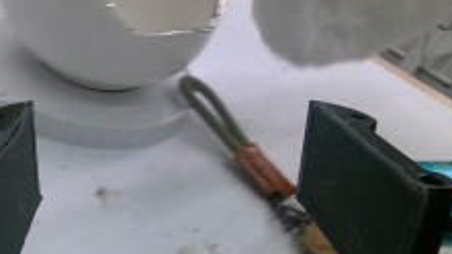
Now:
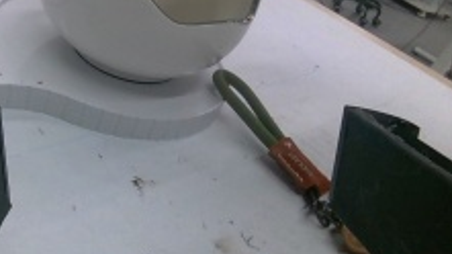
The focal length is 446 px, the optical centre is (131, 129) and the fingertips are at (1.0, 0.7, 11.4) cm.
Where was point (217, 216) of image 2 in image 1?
[182, 224]
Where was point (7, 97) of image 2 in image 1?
out of view
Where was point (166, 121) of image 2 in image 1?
[132, 130]
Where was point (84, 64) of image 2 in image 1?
[48, 74]
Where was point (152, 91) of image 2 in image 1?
[117, 99]
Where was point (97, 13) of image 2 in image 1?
[57, 23]
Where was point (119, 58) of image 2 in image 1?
[84, 67]
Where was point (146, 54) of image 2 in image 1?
[109, 63]
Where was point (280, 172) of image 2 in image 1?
[245, 178]
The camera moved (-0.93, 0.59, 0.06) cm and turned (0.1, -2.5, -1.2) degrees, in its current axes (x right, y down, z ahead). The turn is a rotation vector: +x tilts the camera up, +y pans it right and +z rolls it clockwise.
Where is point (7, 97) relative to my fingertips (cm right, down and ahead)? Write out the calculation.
Same point in image 1: out of view, so can't triangulate
Estimated depth ≈ 23.9 cm
Right of the camera = (x − centre x) × depth / focal length = (7 − 131) × 23.9 / 446 = -6.6 cm
Down from the camera = (y − centre y) × depth / focal length = (97 − 129) × 23.9 / 446 = -1.7 cm
Offset = (right, down, depth) − fingertips = (-6.6, -1.7, 23.9) − (1.0, 0.7, 11.4) = (-7.6, -2.4, 12.5) cm
Is that point where the fingertips would close? no
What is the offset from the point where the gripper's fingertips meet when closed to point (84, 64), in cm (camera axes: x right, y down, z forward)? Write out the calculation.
Same point in image 1: (48, 74)
Lens distortion: small
With the camera's turn undone = (48, 74) rotated by (-0.1, 2.5, 1.2) degrees = (69, 74)
Parallax in x = 69 − 84 = -15 px
Pixels from centre = 69 − 131 = -62 px
Depth = (focal length × move right − pixels from centre × move ahead) / parallax = (446 × (-0.93) − (-62) × 0.06) / (-15) = (-414.78 − (-3.72)) / (-15) = -411.06 / (-15) = 27.4 cm
Right of the camera = (x − centre x) × depth / focal length = (84 − 131) × 27.4 / 446 = -2.9 cm
Down from the camera = (y − centre y) × depth / focal length = (64 − 129) × 27.4 / 446 = -4.0 cm
Offset = (right, down, depth) − fingertips = (-2.9, -4.0, 27.4) − (1.0, 0.7, 11.4) = (-3.9, -4.7, 16.0) cm
Is that point where the fingertips would close? no
